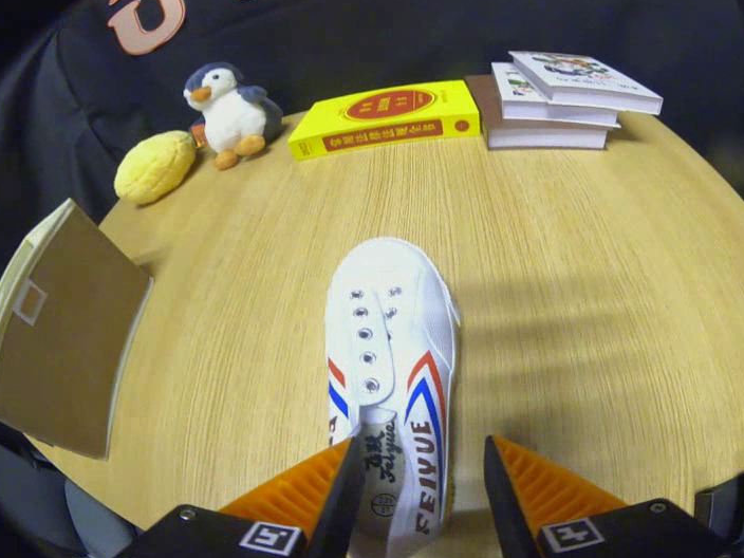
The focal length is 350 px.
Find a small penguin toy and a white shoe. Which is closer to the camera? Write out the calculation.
Small penguin toy: pixel (228, 113), depth ≈ 41.6 cm
White shoe: pixel (391, 375), depth ≈ 17.3 cm
Compare the depths: 17.3 < 41.6
Answer: white shoe
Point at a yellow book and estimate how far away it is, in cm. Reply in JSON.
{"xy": [384, 118], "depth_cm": 39.8}
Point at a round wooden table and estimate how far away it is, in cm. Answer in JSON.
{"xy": [600, 333], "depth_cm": 23.4}
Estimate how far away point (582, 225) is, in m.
0.29
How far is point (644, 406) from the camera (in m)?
0.20
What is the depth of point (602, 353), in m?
0.23
